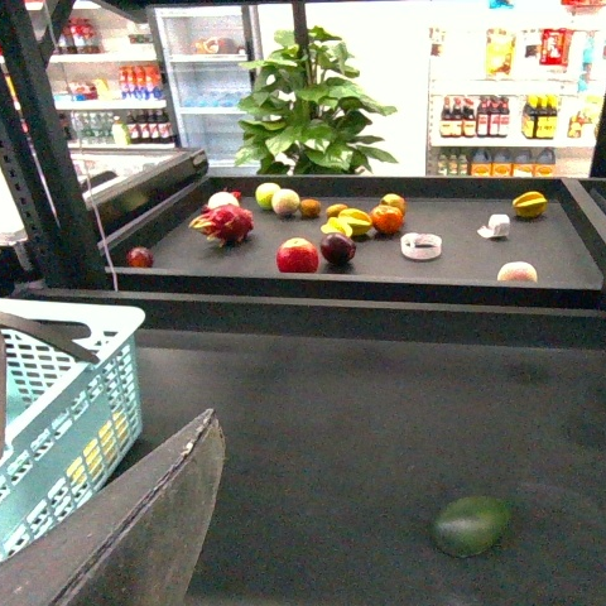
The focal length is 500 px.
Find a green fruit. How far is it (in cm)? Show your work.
Pixel: (471, 524)
Opposite edges: (432, 527), (506, 527)
Size in pixels = 506 - 432 = 74 px
Physical size ~ 8.0 cm
Depth = focal length * physical size / size in pixels = 500 * 8.0 / 74 = 54.1 cm
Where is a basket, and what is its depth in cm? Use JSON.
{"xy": [73, 410], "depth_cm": 52.9}
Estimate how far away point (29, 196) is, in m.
0.924
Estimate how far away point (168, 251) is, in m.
1.290
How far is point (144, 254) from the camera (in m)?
1.143
